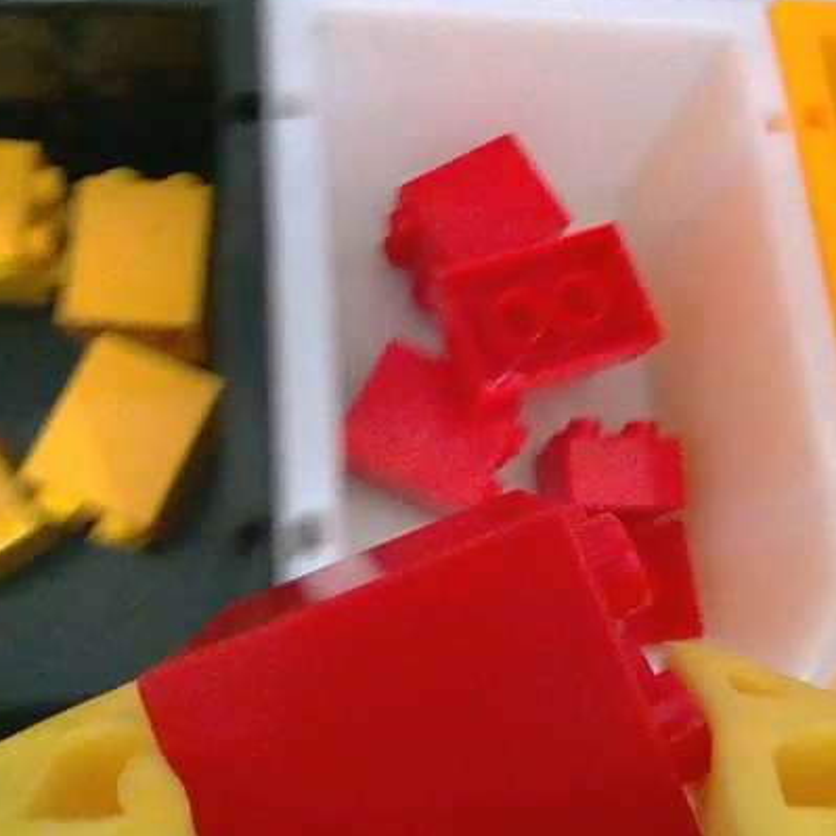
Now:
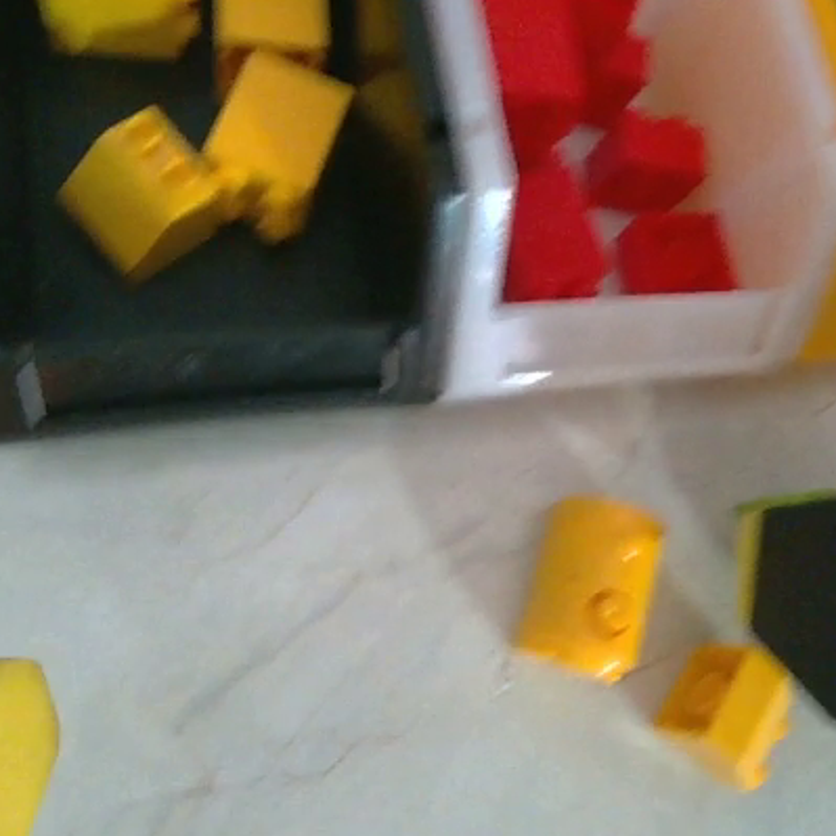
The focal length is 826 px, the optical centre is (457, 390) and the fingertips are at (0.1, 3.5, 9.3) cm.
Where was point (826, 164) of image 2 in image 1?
[833, 549]
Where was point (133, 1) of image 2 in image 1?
out of view
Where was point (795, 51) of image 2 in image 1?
[804, 369]
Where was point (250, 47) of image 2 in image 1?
[99, 327]
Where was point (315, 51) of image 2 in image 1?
[182, 327]
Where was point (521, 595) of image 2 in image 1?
out of view
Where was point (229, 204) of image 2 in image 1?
[59, 526]
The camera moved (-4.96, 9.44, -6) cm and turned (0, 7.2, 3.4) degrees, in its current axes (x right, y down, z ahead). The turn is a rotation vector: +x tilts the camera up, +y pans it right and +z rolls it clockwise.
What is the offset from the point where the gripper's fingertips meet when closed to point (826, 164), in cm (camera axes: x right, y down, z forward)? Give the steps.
Match in image 1: (833, 549)
Lens distortion: small
Corrected for the turn = (833, 549) rotated by (0, -7.2, -3.4) degrees = (722, 523)
Disparity in y = 523 - 164 = 359 px
Pixels from centre = 523 - 390 = 133 px
Depth = (focal length * move down - pixels from centre * move ahead) / disparity = (826 * 9.44 - 133 * (-6)) / 359 = (7797.44 - (-798)) / 359 = 8595.44 / 359 = 23.9 cm
Right of the camera = (x - centre x) * depth / focal length = (826 - 457) * 23.9 / 826 = 10.7 cm
Down from the camera = (y - centre y) * depth / focal length = (164 - 390) * 23.9 / 826 = -6.5 cm
Offset = (right, down, depth) - fingertips = (10.7, -6.5, 23.9) - (0.1, 3.5, 9.3) = (10.6, -10.0, 14.6) cm
Is that point where the fingertips would close? no
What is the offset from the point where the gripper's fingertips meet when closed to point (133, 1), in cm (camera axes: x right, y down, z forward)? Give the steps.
Match in image 1: out of view, so can't triangulate
Estimated depth: about 24.4 cm
Right of the camera: about -9.7 cm
Down from the camera: about -11.6 cm
Offset = (right, down, depth) - fingertips = (-9.7, -11.6, 24.4) - (0.1, 3.5, 9.3) = (-9.8, -15.1, 15.1) cm
Is that point where the fingertips would close? no
